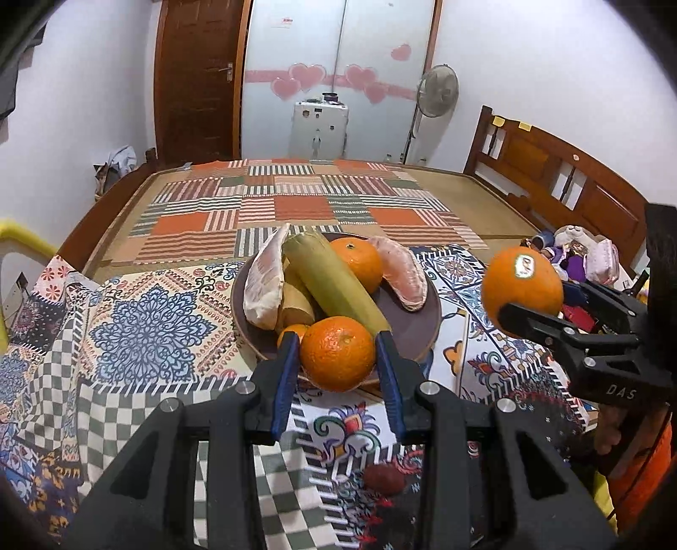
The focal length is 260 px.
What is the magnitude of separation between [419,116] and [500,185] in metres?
0.857

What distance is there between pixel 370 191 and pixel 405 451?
949 mm

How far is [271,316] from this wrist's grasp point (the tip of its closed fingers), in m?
0.064

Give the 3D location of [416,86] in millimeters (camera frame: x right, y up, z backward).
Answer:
(662, 1602, -1751)

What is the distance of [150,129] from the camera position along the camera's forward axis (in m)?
1.782

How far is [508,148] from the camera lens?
1.159 meters

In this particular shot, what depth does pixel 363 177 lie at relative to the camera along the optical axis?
1.091m

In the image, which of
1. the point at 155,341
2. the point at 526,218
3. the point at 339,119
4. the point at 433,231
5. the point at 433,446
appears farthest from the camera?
the point at 339,119

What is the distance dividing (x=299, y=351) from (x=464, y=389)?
16.5 centimetres

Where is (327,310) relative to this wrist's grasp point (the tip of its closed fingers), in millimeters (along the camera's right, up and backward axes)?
(-9, 7, -60)

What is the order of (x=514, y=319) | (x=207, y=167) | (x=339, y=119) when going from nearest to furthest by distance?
1. (x=514, y=319)
2. (x=207, y=167)
3. (x=339, y=119)

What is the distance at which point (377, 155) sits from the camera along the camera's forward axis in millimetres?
2108

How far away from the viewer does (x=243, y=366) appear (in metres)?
0.191

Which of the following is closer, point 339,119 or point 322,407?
point 322,407

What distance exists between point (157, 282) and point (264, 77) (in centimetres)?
193.6

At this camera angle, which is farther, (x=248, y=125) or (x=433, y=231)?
(x=248, y=125)

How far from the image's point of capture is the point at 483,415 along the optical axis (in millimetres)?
61

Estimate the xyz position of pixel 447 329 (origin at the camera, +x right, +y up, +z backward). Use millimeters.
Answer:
(111, -58, -246)

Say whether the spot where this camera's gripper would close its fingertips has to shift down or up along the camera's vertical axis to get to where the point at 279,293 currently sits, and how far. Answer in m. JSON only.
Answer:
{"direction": "up", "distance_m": 0.021}

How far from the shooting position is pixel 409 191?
1057 millimetres

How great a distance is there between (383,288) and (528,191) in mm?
1371

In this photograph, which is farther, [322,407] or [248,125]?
[248,125]

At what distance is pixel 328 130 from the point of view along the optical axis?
1532 millimetres

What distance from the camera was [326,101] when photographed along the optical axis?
4.939 ft

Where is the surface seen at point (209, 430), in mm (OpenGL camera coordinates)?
(-38, -45, -58)

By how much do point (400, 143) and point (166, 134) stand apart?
2.300 meters

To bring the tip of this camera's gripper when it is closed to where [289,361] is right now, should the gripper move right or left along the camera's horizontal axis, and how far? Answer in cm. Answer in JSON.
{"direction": "left", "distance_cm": 1.9}
